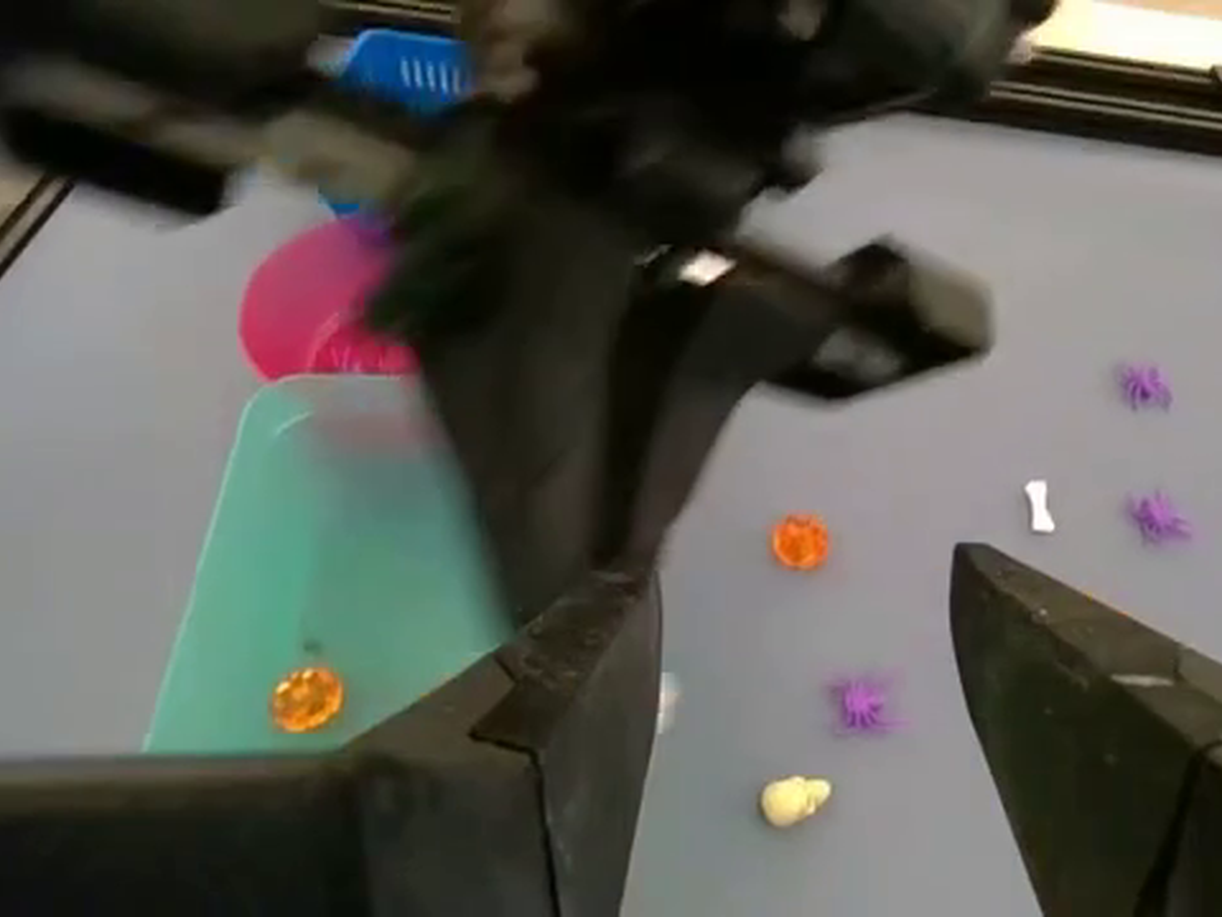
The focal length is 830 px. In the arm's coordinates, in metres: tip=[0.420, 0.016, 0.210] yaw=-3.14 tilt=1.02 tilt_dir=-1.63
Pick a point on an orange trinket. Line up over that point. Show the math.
Orange trinket: at (306, 694)
Spot straight below the gripper: (691, 898)
Offset right in the image ≈ -0.138 m
Offset up in the image ≈ 0.058 m
Image right, in the arm's axes = (cos(yaw), sin(yaw)) = (cos(-3.14), sin(-3.14)) = (-1.000, -0.002)
Image up, in the arm's axes = (-sin(yaw), cos(yaw)) = (0.002, -1.000)
Move = offset right × image right + offset up × image up = -0.138 × (-1.000, -0.002) + 0.058 × (0.002, -1.000) = (0.138, -0.058) m
New position = tip + move = (0.420, 0.016) + (0.138, -0.058) = (0.558, -0.042) m
Distance to move = √(0.138² + (-0.058)²) = 0.150 m
Lined up before moving (within 0.02 m)? 0.150 ≥ 0.02, so no
